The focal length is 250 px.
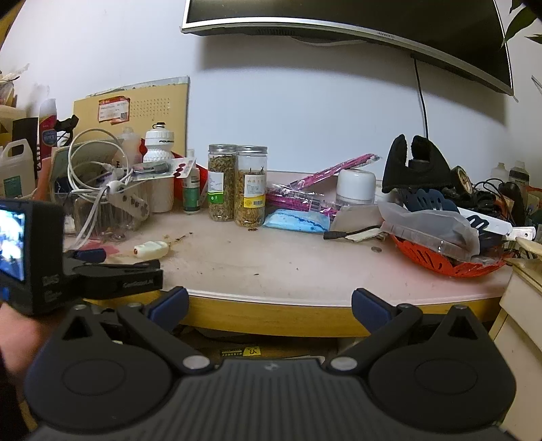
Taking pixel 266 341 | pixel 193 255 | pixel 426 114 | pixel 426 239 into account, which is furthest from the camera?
pixel 426 114

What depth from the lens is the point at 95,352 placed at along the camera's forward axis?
0.162ft

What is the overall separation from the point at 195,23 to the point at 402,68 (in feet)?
1.79

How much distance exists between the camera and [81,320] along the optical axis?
0.218 ft

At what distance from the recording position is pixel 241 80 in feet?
1.85

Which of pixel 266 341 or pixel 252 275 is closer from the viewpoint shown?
pixel 252 275

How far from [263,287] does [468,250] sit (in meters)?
0.28

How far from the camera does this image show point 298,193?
52.4cm

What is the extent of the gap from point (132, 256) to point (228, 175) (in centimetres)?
23.4

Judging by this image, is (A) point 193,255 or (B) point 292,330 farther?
(A) point 193,255

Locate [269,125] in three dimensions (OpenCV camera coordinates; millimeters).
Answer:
(-2, -261, 602)

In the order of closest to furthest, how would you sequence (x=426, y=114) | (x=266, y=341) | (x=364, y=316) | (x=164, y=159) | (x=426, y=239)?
(x=364, y=316) → (x=426, y=239) → (x=266, y=341) → (x=164, y=159) → (x=426, y=114)

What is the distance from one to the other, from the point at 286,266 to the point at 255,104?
1.455 ft

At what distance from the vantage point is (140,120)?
1.879ft

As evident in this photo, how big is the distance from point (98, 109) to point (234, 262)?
0.62m

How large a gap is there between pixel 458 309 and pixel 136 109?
0.74 metres

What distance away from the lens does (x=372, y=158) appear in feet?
1.75

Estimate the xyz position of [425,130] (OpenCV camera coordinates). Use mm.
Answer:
(435, -275, 569)

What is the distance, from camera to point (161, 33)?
513 millimetres

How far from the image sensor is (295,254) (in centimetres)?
38.0

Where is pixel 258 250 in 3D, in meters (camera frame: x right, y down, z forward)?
(-0.017, 0.033, 0.387)

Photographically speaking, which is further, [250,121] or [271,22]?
[250,121]

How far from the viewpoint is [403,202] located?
1.277 feet
